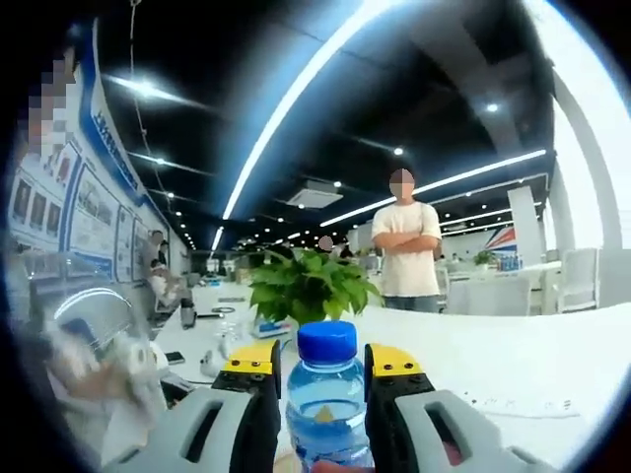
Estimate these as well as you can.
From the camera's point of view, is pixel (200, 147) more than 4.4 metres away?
no
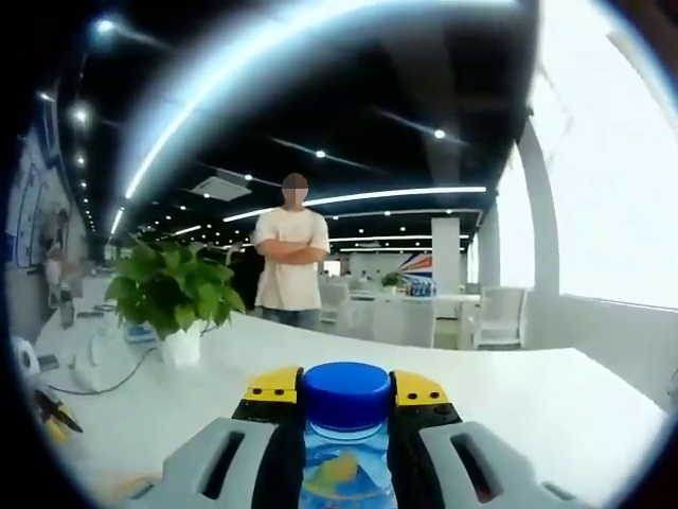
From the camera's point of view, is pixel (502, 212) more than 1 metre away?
yes
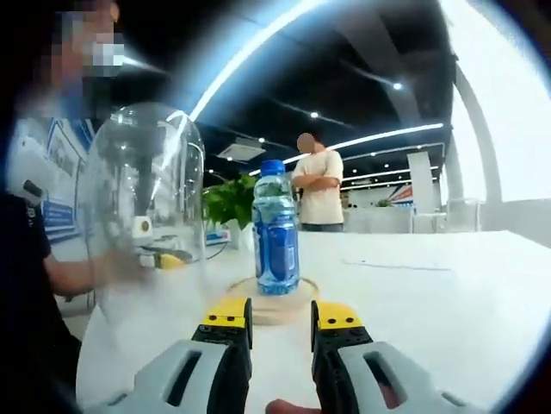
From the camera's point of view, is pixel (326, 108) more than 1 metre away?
yes
